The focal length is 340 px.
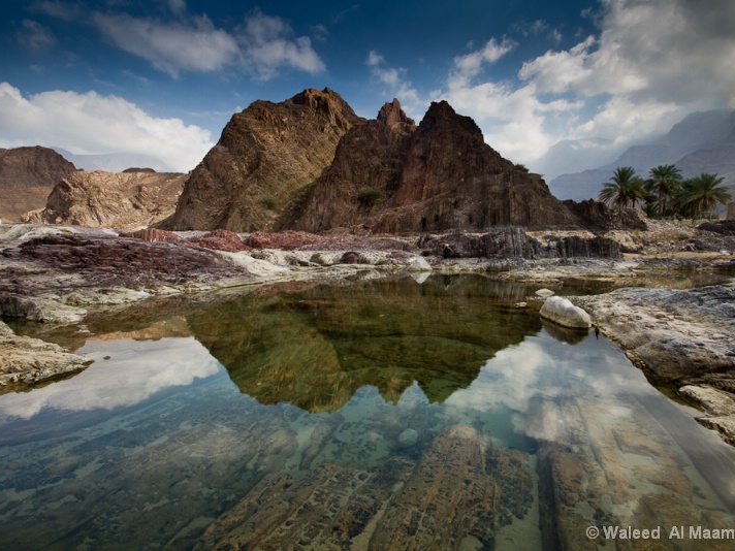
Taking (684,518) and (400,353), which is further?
(400,353)

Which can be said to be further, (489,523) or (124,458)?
(124,458)

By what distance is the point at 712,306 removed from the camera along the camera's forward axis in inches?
252

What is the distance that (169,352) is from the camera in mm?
5898

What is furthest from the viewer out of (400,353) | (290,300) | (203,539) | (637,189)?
(637,189)

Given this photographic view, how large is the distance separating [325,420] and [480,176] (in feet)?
150

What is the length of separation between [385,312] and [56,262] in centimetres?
1195

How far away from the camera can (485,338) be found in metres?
6.93

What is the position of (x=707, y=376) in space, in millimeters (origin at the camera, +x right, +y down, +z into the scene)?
(4254, 1259, 4379)

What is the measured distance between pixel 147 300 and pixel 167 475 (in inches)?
394

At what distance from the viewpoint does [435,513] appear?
7.80ft

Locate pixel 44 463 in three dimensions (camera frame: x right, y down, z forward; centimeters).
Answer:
(-280, 163, 284)

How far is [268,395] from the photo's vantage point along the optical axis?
14.2 ft

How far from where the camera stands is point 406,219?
42.2m

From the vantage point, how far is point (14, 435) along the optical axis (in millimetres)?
3190

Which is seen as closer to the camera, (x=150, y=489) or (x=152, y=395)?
(x=150, y=489)

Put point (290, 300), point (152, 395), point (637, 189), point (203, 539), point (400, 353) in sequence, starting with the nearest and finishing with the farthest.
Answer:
point (203, 539), point (152, 395), point (400, 353), point (290, 300), point (637, 189)

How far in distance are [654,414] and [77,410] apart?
636 centimetres

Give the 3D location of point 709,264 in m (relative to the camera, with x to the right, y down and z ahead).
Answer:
(21.93, -0.71, 22.44)

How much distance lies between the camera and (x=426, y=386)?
4623mm

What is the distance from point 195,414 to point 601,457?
4.04 m

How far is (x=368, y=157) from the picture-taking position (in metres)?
56.0

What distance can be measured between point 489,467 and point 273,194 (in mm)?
58310
